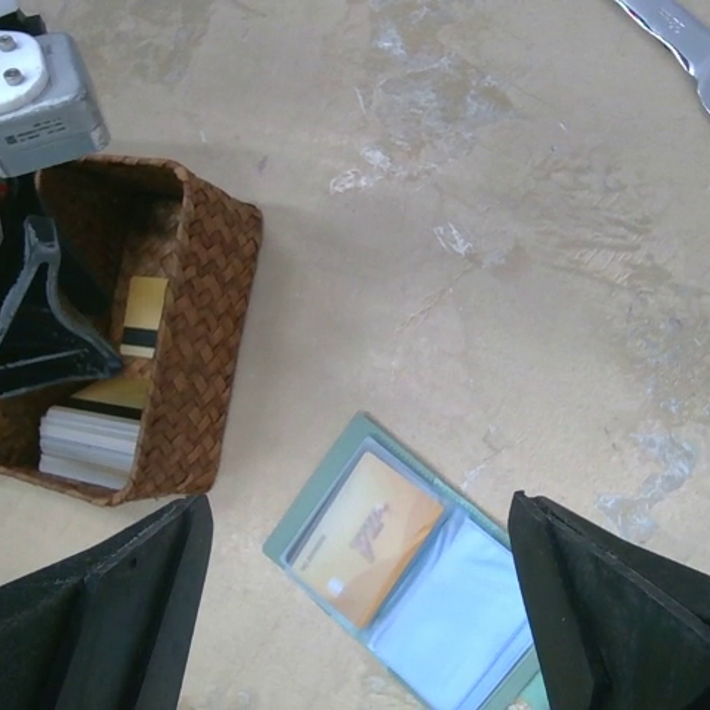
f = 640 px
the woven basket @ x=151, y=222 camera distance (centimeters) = 44.2
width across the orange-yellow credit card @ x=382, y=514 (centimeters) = 5.7
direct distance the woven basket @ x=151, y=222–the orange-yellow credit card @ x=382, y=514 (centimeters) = 25.4
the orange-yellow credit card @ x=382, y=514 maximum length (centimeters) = 8.5
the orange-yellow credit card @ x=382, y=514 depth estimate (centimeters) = 35.7
